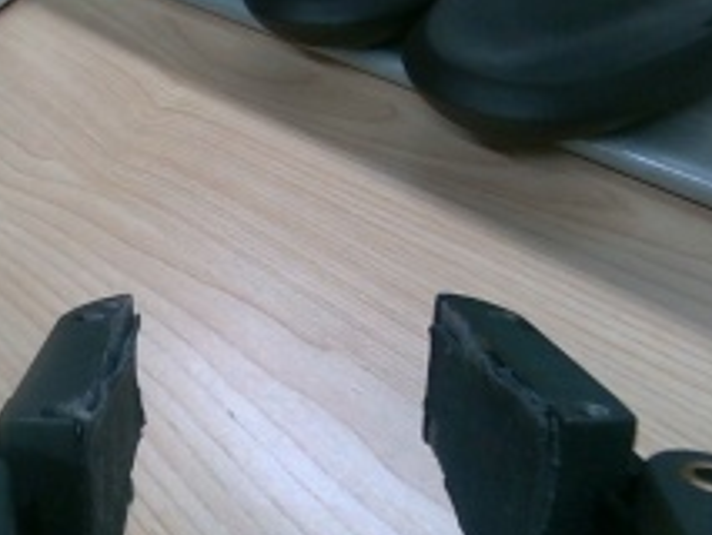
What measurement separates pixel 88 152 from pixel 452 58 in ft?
0.49

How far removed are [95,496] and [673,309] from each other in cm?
18.5

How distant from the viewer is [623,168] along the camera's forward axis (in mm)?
247

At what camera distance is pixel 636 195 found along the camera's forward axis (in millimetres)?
244

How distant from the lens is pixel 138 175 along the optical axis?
0.28 m

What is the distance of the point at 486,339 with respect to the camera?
0.09 metres

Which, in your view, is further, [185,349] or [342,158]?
[342,158]

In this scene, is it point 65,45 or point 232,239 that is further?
point 65,45

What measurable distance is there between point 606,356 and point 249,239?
117 mm

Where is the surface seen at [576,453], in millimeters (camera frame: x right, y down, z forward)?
(21, 18, 76)

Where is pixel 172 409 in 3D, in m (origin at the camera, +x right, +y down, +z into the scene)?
(-0.055, 0.043, 0.210)

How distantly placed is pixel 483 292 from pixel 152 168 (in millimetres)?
137

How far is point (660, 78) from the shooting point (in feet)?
0.76

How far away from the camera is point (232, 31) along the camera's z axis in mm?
332

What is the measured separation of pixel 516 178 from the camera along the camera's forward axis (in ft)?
0.83

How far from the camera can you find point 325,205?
25.7 cm

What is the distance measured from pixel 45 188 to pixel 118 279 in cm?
6.6

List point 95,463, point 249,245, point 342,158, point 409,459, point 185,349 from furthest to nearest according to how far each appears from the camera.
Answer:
point 342,158, point 249,245, point 185,349, point 409,459, point 95,463

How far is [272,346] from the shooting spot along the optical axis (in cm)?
22.2

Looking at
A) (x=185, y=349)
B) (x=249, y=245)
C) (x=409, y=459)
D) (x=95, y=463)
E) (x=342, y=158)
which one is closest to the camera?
(x=95, y=463)

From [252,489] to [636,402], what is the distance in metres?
0.10

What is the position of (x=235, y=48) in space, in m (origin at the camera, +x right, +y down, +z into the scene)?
(-0.054, -0.097, 0.324)

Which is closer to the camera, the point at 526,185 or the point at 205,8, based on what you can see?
the point at 526,185
